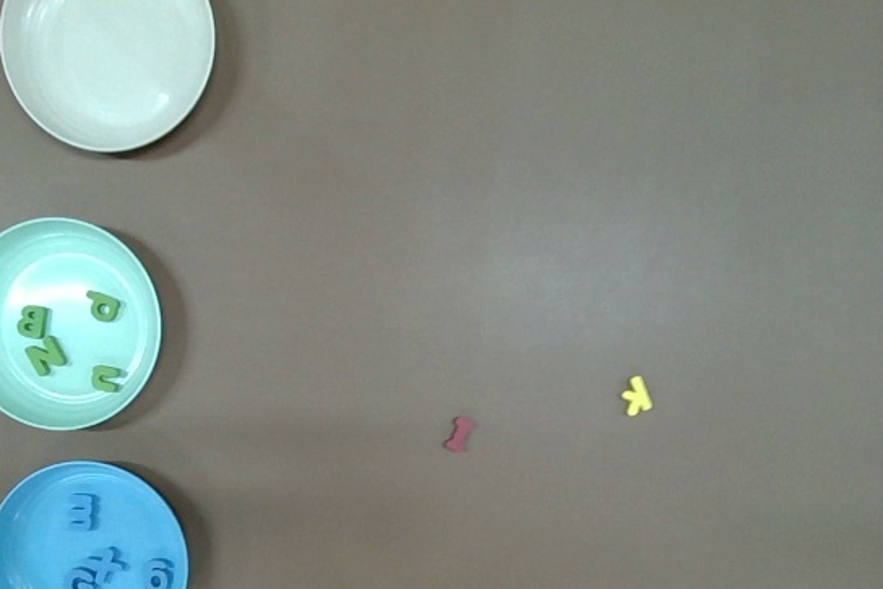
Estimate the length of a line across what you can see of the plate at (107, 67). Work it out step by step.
True size ≈ 18.8 cm
Edge pixels: (5, 71), (210, 71)
Size in pixels = 210 - 5 = 205 px
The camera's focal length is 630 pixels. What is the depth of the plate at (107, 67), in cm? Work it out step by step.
Depth = focal length · true size / size in pixels = 630 · 18.8 / 205 = 57.8 cm
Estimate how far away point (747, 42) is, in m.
0.56
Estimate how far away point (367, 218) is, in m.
0.59
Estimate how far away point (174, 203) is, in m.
0.59
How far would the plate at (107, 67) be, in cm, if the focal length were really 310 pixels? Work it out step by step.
Depth = focal length · true size / size in pixels = 310 · 18.8 / 205 = 28.4 cm
